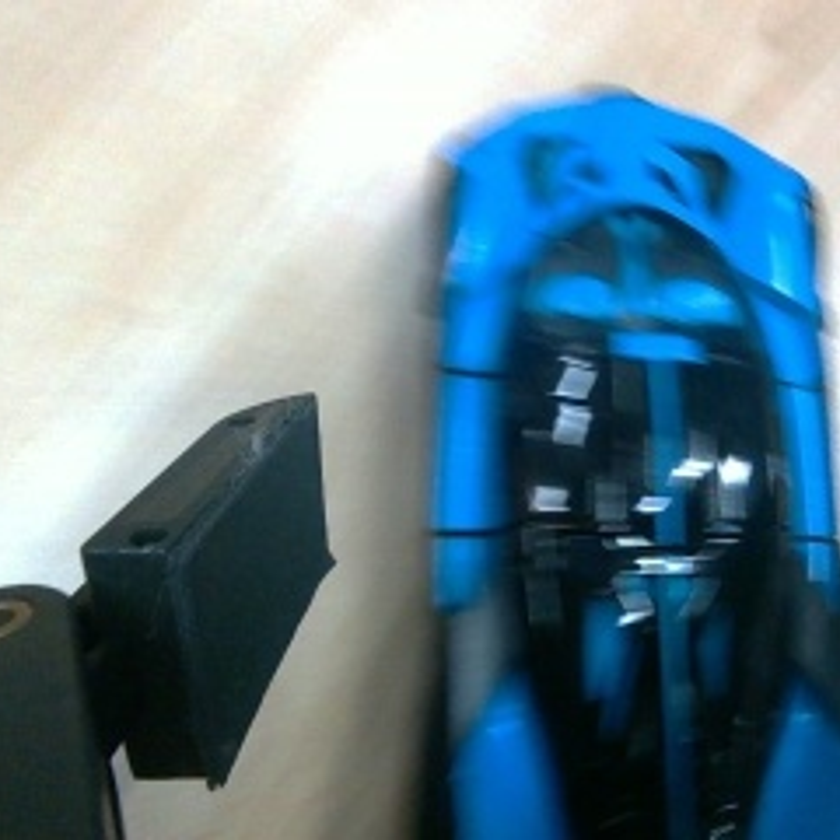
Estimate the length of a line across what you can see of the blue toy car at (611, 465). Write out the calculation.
True size: about 5.1 cm
Edge pixels: (435, 465), (827, 465)
Size in the image = 827 - 435 = 392 px
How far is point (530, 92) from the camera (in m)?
0.164
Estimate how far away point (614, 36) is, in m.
0.171
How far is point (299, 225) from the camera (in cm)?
15.0
